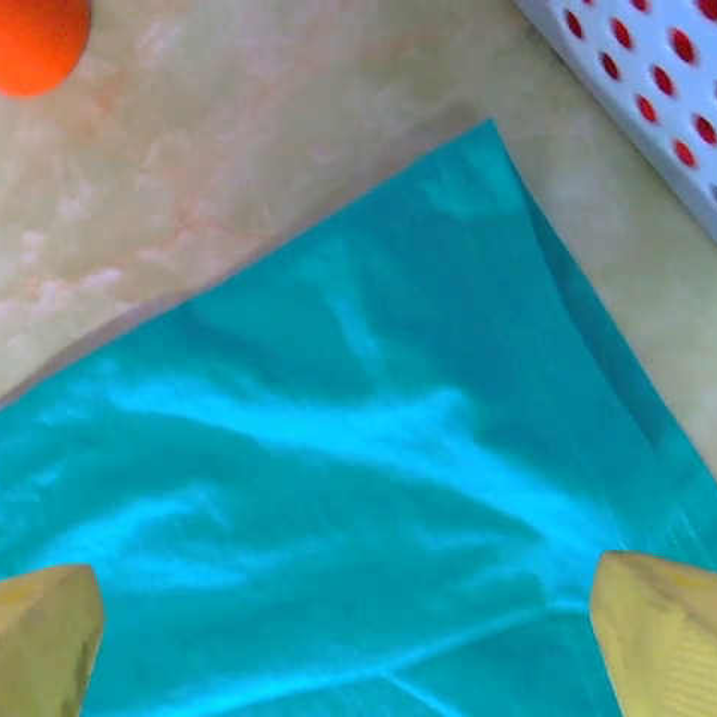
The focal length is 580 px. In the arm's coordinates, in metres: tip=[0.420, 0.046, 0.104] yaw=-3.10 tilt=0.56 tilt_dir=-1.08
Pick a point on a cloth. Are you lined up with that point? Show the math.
Cloth: at (345, 484)
Going straight down, the gripper lands at: (417, 499)
Gap right in the picture ≈ -0.022 m
Gap up in the picture ≈ 0.004 m
Picture right, in the arm's axes = (cos(yaw), sin(yaw)) = (cos(-3.10), sin(-3.10)) = (-0.999, -0.042)
Picture up, in the arm's axes = (-sin(yaw), cos(yaw)) = (0.042, -0.999)
Move = gap right * picture right + gap up * picture up = -0.022 * (-0.999, -0.042) + 0.004 * (0.042, -0.999) = (0.022, -0.003) m
Goal = tip + move = (0.420, 0.046) + (0.022, -0.003) = (0.442, 0.043) m
Length of the move = sqrt(0.022^2 + (-0.003)^2) = 0.022 m
Lined up (within 0.02 m)? 0.022 >= 0.02, so no
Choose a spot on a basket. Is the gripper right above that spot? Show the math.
Basket: at (699, 78)
Going straight down, the gripper lands at: (417, 499)
Gap right in the picture ≈ 0.067 m
Gap up in the picture ≈ 0.092 m
Picture right, in the arm's axes = (cos(yaw), sin(yaw)) = (cos(-3.10), sin(-3.10)) = (-0.999, -0.042)
Picture up, in the arm's axes = (-sin(yaw), cos(yaw)) = (0.042, -0.999)
Move = gap right * picture right + gap up * picture up = 0.067 * (-0.999, -0.042) + 0.092 * (0.042, -0.999) = (-0.063, -0.095) m
Goal = tip + move = (0.420, 0.046) + (-0.063, -0.095) = (0.357, -0.049) m
Length of the move = sqrt((-0.063)^2 + (-0.095)^2) = 0.114 m
Lined up (within 0.02 m)? 0.114 >= 0.02, so no
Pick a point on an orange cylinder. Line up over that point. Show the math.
Orange cylinder: at (20, 45)
Going straight down, the gripper lands at: (417, 499)
Gap right in the picture ≈ -0.124 m
Gap up in the picture ≈ 0.150 m
Picture right, in the arm's axes = (cos(yaw), sin(yaw)) = (cos(-3.10), sin(-3.10)) = (-0.999, -0.042)
Picture up, in the arm's axes = (-sin(yaw), cos(yaw)) = (0.042, -0.999)
Move = gap right * picture right + gap up * picture up = -0.124 * (-0.999, -0.042) + 0.150 * (0.042, -0.999) = (0.130, -0.145) m
Goal = tip + move = (0.420, 0.046) + (0.130, -0.145) = (0.550, -0.099) m
Length of the move = sqrt(0.130^2 + (-0.145)^2) = 0.195 m
Lined up before the move (within 0.02 m)? 0.195 >= 0.02, so no
